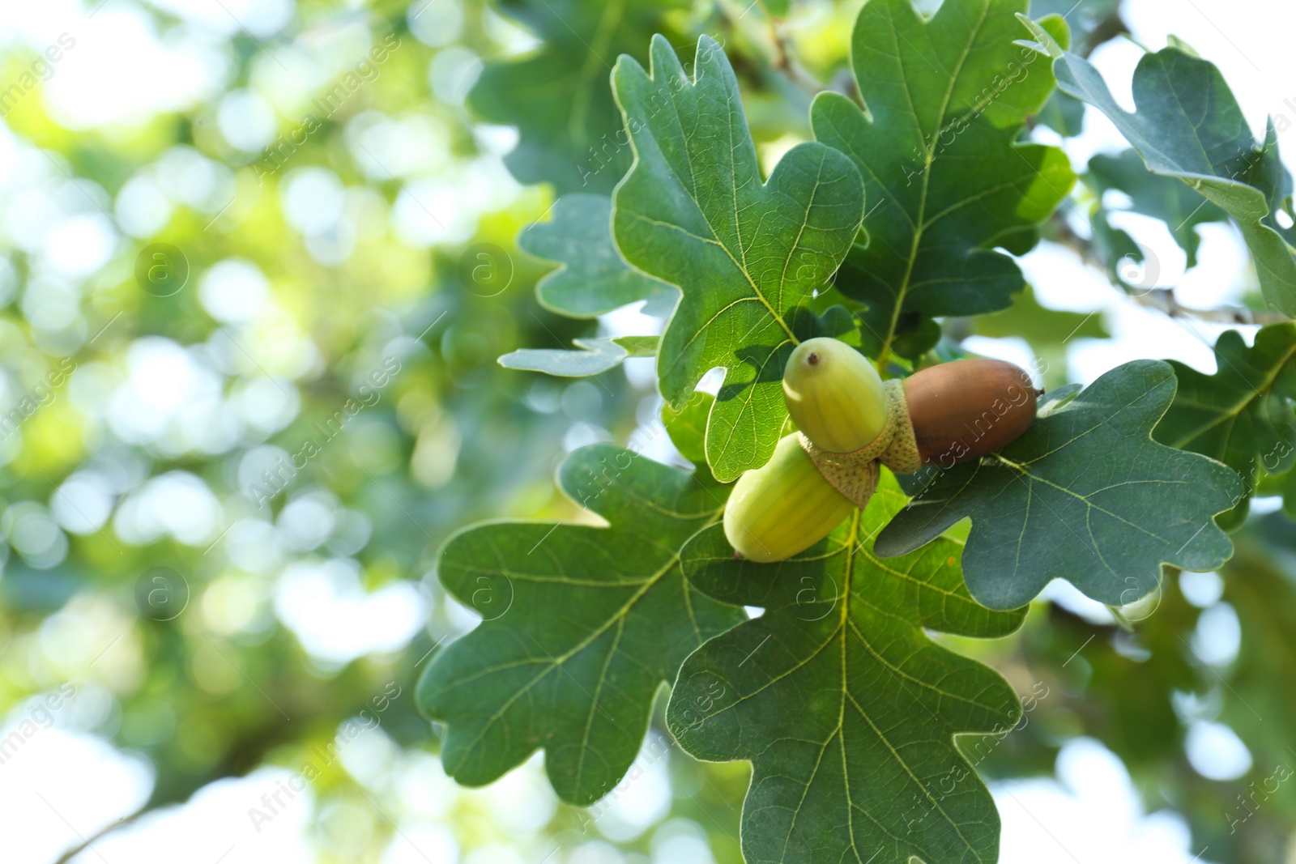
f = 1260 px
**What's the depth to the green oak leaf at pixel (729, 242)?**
7.6 in.

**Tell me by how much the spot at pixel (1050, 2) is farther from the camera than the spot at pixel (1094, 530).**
4.2 in.

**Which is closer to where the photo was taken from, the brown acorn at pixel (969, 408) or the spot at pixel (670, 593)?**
The brown acorn at pixel (969, 408).

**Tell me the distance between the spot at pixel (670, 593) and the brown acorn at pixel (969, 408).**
2.9 in.

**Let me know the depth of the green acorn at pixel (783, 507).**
7.9 in.

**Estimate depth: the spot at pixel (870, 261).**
9.1 in.

